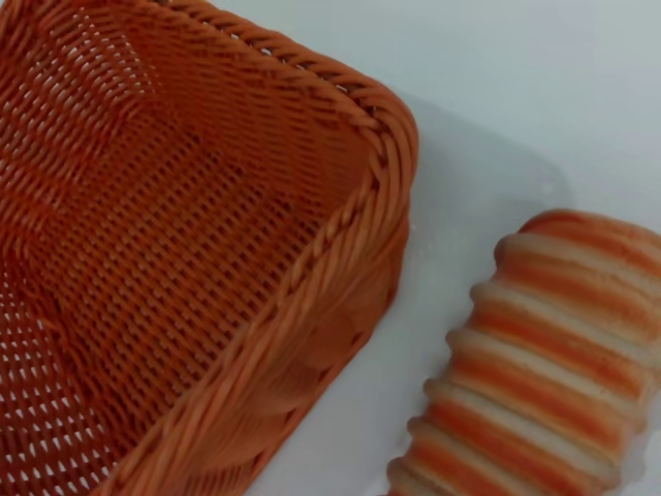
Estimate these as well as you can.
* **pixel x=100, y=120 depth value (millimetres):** 379
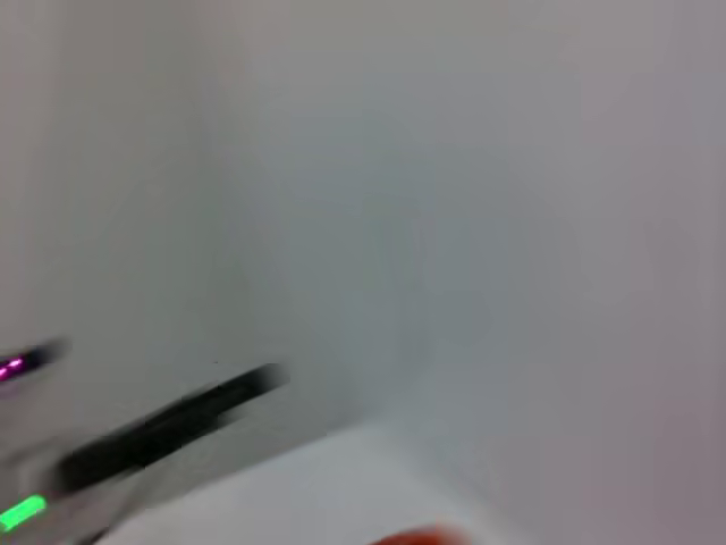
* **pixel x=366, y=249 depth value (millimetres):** 603
